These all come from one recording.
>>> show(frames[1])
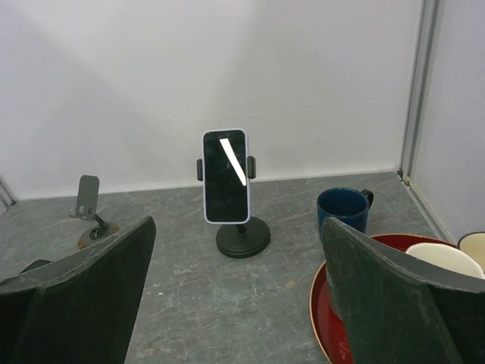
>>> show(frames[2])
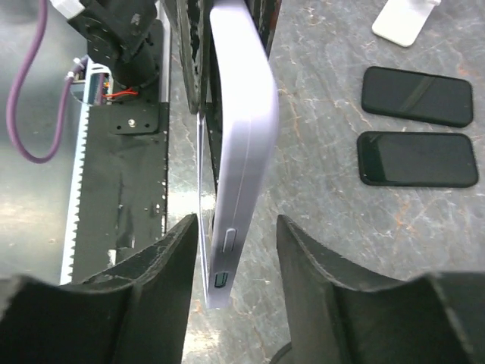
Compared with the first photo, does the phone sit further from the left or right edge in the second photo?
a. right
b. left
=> b
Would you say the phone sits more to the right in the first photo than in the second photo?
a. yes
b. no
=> b
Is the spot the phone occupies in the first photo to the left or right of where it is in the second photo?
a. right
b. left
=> b
